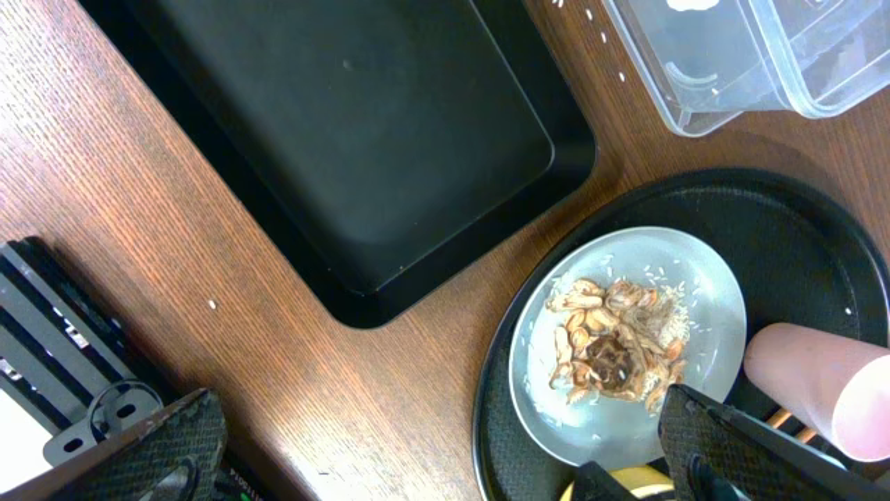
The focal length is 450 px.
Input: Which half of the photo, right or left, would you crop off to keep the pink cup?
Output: Left
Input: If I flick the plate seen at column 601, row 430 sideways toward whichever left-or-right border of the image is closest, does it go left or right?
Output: Right
